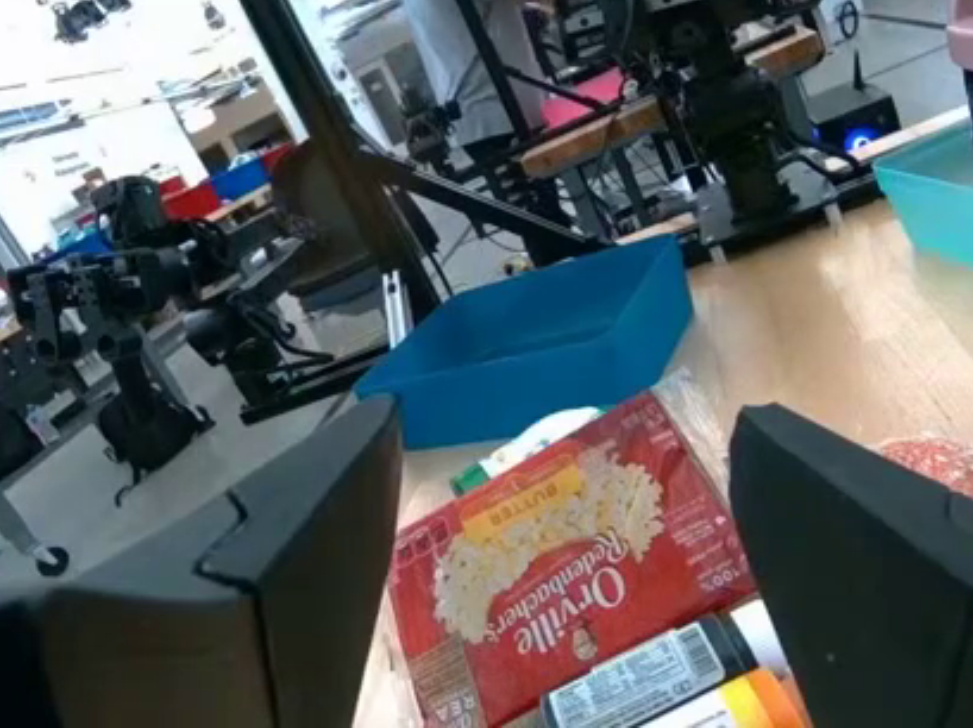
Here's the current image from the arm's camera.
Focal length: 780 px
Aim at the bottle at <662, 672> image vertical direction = down
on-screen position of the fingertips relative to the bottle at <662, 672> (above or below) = above
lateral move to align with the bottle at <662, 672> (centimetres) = 5.0 right
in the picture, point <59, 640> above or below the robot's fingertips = below
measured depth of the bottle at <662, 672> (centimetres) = 28.3
